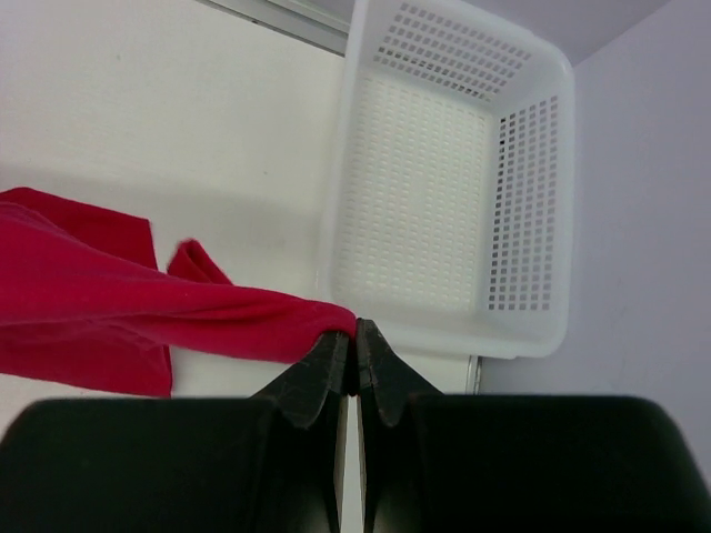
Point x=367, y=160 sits 502 millimeters from the camera.
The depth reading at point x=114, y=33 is 429 millimeters.
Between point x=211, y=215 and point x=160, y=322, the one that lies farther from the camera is point x=211, y=215.
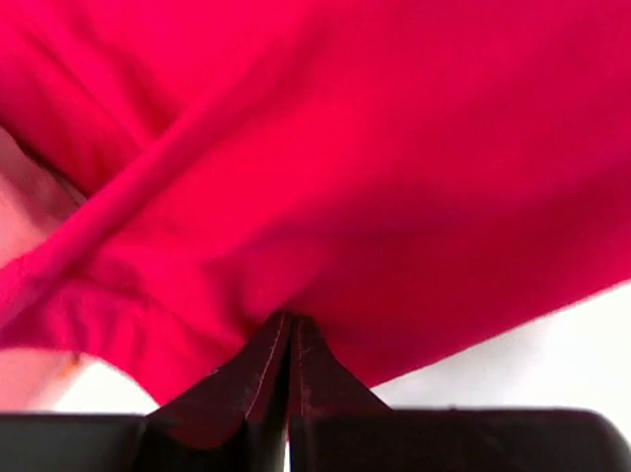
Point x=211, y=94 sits 120 millimeters from the camera.
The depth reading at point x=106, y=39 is 129 millimeters.
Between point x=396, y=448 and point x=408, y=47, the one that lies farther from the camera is point x=408, y=47.
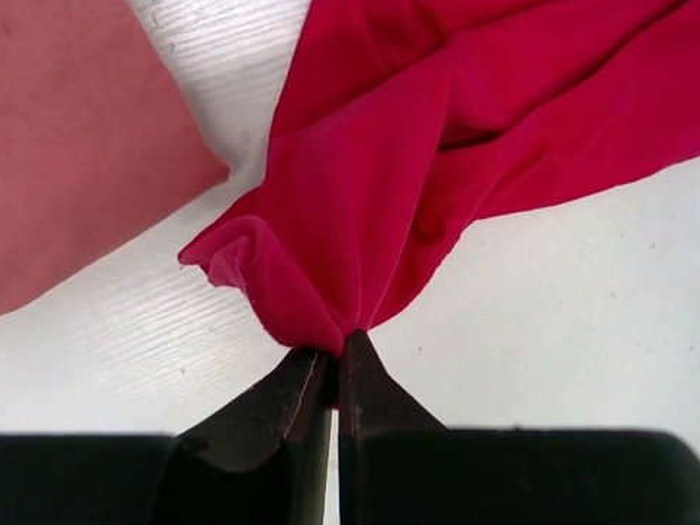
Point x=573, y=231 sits 335 millimeters from the camera.
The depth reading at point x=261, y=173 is 283 millimeters.
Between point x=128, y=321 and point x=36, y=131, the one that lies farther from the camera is point x=128, y=321.
